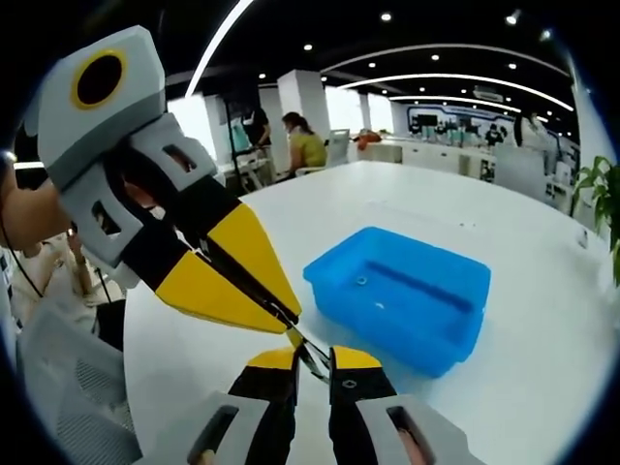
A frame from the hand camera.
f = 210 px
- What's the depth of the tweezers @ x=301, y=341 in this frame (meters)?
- 0.087 meters.
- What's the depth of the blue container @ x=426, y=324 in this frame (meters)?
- 0.177 meters.
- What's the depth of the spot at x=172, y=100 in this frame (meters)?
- 2.550 meters.
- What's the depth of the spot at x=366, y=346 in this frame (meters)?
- 0.172 meters.
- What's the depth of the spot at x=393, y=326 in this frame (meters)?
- 0.142 meters.
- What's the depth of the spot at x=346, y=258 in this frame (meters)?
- 0.241 meters.
